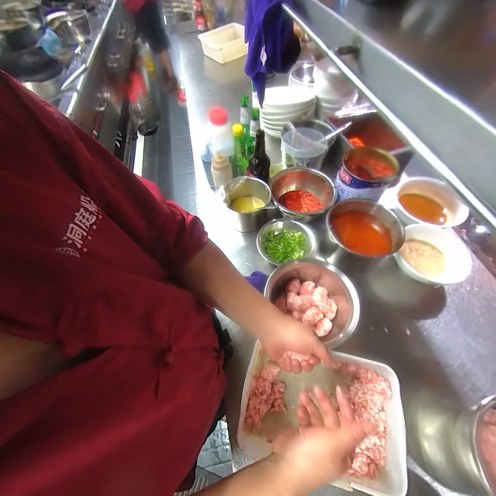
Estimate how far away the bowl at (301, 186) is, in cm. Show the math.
Edge pixels: (271, 194), (336, 194)
Actual span: about 21.9 cm
Span in the image = 336 - 271 = 65 px
Focal length: about 220 px
Depth = focal length * actual span / span in the image = 220 * 21.9 / 65 = 74.1 cm
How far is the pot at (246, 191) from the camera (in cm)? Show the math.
Edge pixels: (244, 175), (244, 232)
Actual span: about 19.0 cm
Span in the image = 232 - 175 = 57 px
Depth = focal length * actual span / span in the image = 220 * 19.0 / 57 = 73.3 cm
